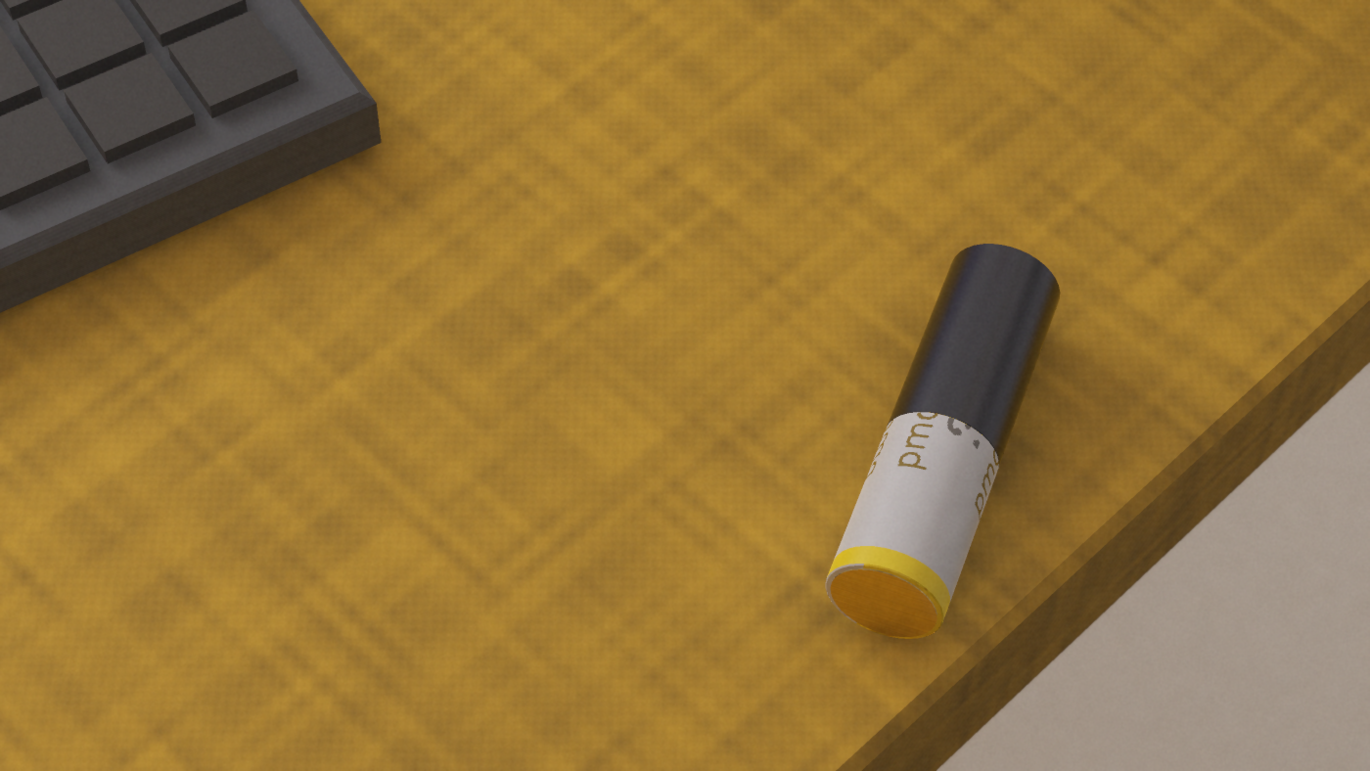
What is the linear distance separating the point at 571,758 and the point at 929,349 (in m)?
0.085

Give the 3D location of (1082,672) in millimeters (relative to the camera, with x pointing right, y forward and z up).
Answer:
(200, 1351, -144)

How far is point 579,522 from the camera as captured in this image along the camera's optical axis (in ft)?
1.365

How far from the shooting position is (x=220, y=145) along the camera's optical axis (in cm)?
44.3

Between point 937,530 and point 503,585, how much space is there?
6.7cm

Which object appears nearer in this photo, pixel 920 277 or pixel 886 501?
pixel 886 501

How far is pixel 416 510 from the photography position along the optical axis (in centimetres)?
41.7

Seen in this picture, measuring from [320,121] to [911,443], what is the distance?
11.7 cm

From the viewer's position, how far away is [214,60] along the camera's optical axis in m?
0.450

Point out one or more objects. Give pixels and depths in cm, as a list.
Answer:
- battery [943, 443]: 40.3 cm

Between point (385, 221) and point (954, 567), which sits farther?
point (385, 221)

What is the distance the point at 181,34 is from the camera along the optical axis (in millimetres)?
456

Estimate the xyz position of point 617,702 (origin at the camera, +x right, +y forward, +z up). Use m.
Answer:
(-0.010, 0.397, -0.047)

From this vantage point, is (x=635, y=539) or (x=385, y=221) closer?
(x=635, y=539)

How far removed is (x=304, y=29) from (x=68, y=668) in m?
0.121

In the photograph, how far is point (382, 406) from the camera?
1.407 feet

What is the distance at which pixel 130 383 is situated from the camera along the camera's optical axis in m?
0.431

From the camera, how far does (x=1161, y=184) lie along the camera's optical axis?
45.8 centimetres
